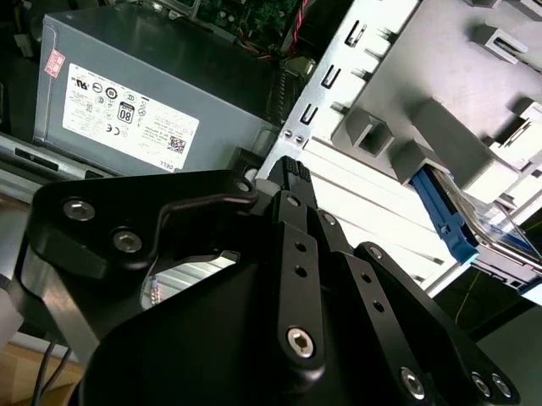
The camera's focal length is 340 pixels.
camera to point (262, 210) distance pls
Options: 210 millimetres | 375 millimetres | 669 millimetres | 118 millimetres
118 millimetres
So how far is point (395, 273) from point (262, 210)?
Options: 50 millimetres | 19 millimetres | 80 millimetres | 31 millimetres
50 millimetres
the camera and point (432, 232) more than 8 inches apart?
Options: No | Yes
Yes
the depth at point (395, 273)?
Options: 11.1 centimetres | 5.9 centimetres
11.1 centimetres
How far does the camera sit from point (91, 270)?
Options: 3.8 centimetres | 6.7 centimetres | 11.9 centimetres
6.7 centimetres
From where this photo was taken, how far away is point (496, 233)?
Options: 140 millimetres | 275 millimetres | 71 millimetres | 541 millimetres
275 millimetres
